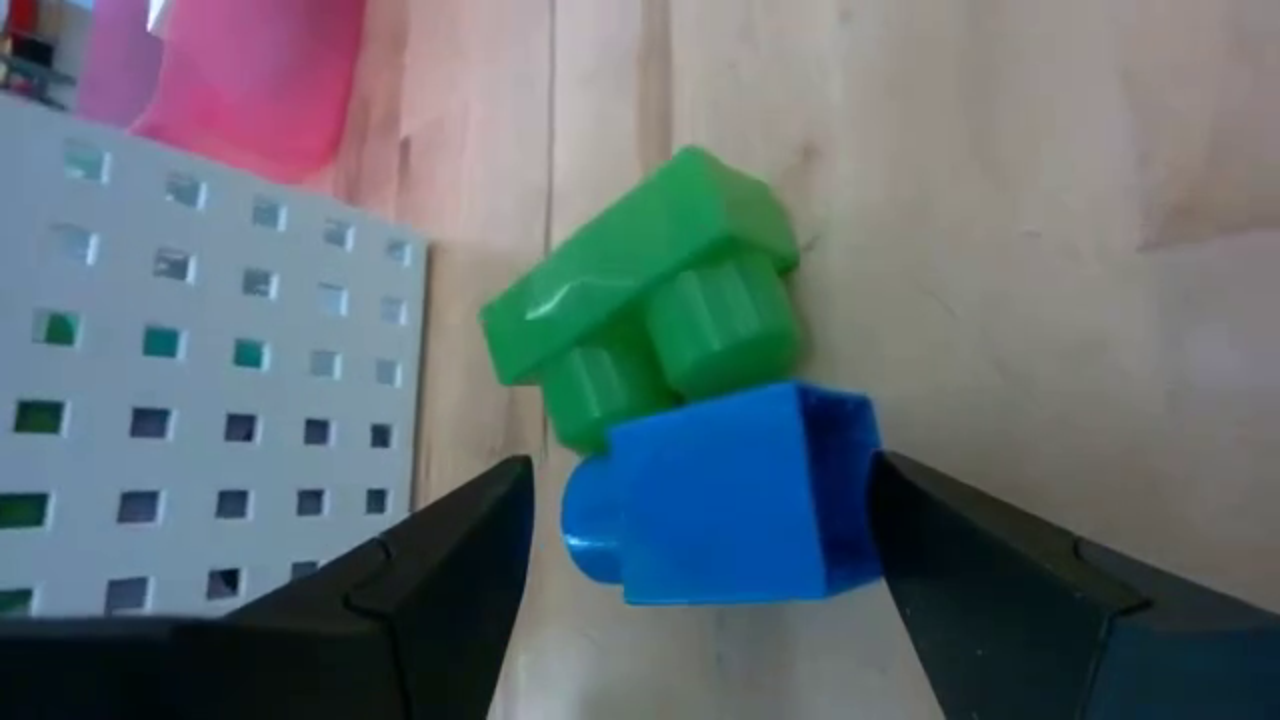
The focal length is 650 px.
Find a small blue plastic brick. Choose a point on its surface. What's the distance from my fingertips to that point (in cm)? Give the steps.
Where the fingertips would meet: at (705, 480), depth ~ 11.0 cm
Small blue plastic brick: at (713, 517), depth ~ 10.3 cm
Ahead = object depth - fingertip depth = 10.3 - 11.0 = -0.7 cm
Right of the fingertips ~ 0.1 cm
Down from the fingertips ~ 0.5 cm
Distance = sqrt(ahead**2 + right**2 + down**2) = sqrt((-0.7)**2 + 0.1**2 + 0.5**2) = 0.9 cm
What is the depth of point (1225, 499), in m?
0.087
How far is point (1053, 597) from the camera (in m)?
0.064
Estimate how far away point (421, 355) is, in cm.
21.8
